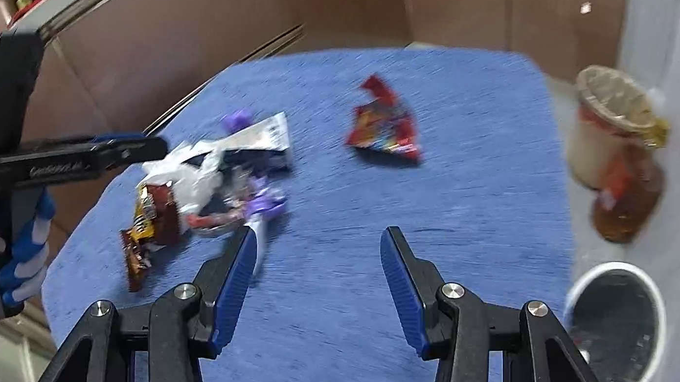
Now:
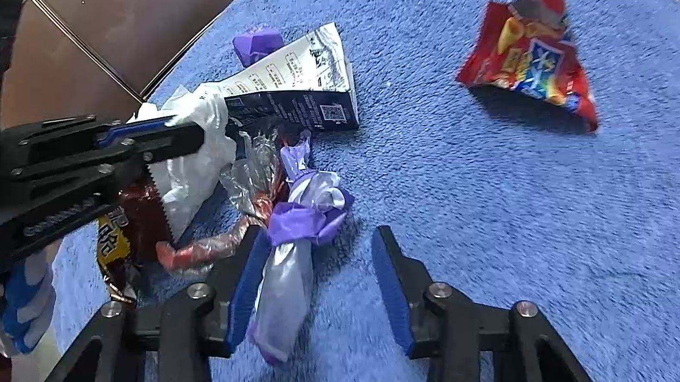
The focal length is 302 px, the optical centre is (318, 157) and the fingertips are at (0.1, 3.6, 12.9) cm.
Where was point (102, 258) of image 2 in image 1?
[135, 234]
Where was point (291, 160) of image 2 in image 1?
[256, 183]
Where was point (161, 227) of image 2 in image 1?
[174, 223]
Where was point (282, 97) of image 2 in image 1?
[251, 152]
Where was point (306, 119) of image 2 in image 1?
[264, 164]
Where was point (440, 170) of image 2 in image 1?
[332, 188]
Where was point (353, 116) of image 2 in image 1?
[289, 163]
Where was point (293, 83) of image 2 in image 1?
[257, 145]
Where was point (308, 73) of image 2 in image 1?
[266, 139]
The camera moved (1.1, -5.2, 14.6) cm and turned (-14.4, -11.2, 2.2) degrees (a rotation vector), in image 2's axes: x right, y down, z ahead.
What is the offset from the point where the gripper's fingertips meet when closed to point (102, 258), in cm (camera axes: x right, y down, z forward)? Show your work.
Same point in image 1: (135, 234)
Lens distortion: too large to triangulate
Estimated depth: about 14.4 cm
Right of the camera: about -13.4 cm
Down from the camera: about 6.2 cm
Offset = (right, down, depth) - fingertips = (-13.4, 6.2, 14.4) - (0.1, 3.6, 12.9) = (-13.5, 2.6, 1.5) cm
Would closing now pinch that exact spot? no
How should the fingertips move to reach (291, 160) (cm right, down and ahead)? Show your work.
Same point in image 1: (256, 183)
Lens distortion: small
With the camera's turn undone = (256, 183) rotated by (14.4, 11.2, -2.2) degrees = (315, 108)
Disparity in y = 108 - 160 = -52 px
Pixels from centre = 108 - 157 = -49 px
Depth = (focal length * move down - pixels from centre * move ahead) / disparity = (302 * (-5.2) - (-49) * 14.6) / (-52) = (-1570.4 - (-715.4)) / (-52) = -855 / (-52) = 16.4 cm
Right of the camera = (x - centre x) * depth / focal length = (291 - 318) * 16.4 / 302 = -1.5 cm
Down from the camera = (y - centre y) * depth / focal length = (160 - 157) * 16.4 / 302 = 0.2 cm
Offset = (right, down, depth) - fingertips = (-1.5, 0.2, 16.4) - (0.1, 3.6, 12.9) = (-1.6, -3.4, 3.5) cm
Would closing now pinch that exact spot? no
